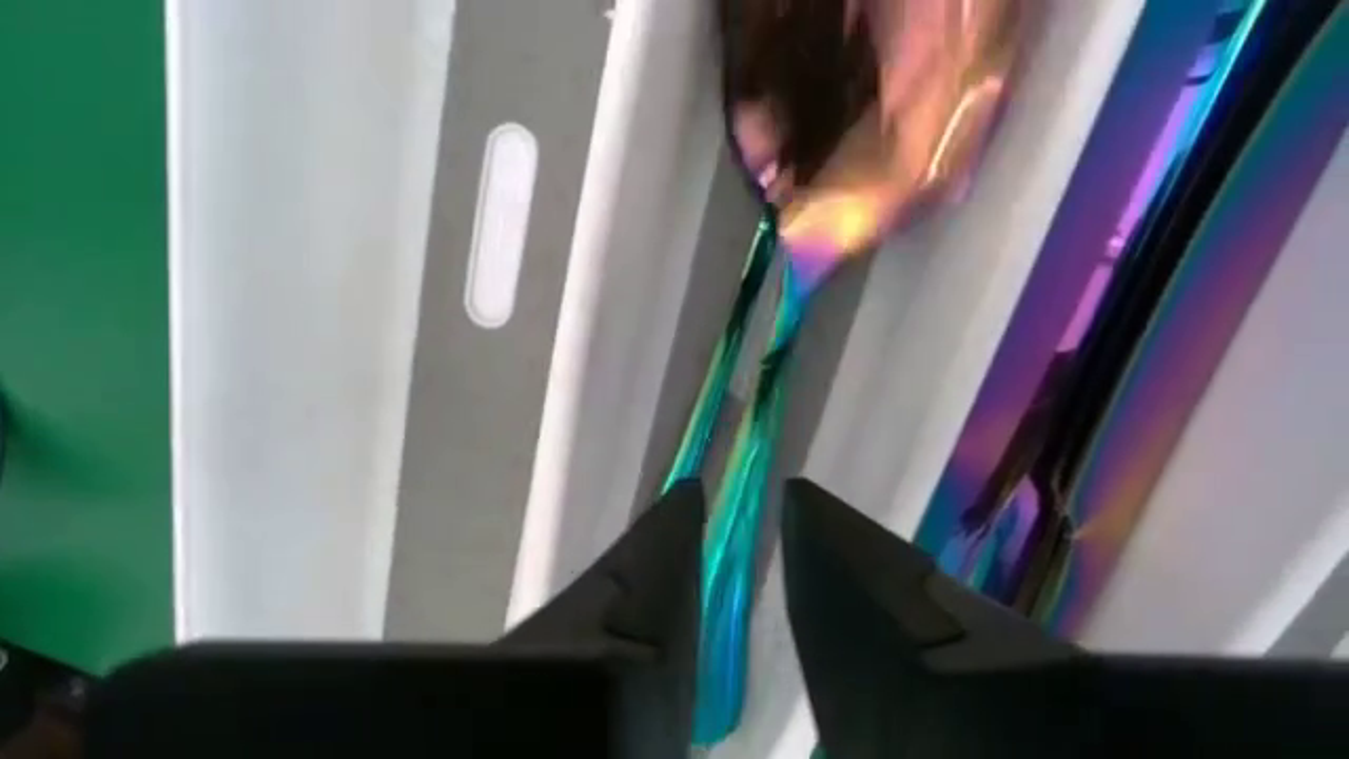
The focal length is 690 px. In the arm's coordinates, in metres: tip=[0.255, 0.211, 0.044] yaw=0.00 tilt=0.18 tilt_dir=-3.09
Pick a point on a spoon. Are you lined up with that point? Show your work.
Spoon: pixel (873, 125)
Going straight down, the gripper lands at: (756, 418)
Gap right in the picture ≈ 0.017 m
Gap up in the picture ≈ 0.056 m
Picture right, in the arm's axes = (cos(yaw), sin(yaw)) = (cos(0.00), sin(0.00)) = (1.000, 0.000)
Picture up, in the arm's axes = (-sin(yaw), cos(yaw)) = (0.000, 1.000)
Move = gap right × picture right + gap up × picture up = 0.017 × (1.000, 0.000) + 0.056 × (0.000, 1.000) = (0.017, 0.056) m
Goal = tip + move = (0.255, 0.211) + (0.017, 0.056) = (0.272, 0.267) m
Distance to move = √(0.017² + 0.056²) = 0.059 m
Lined up (within 0.02 m)? 0.059 ≥ 0.02, so no
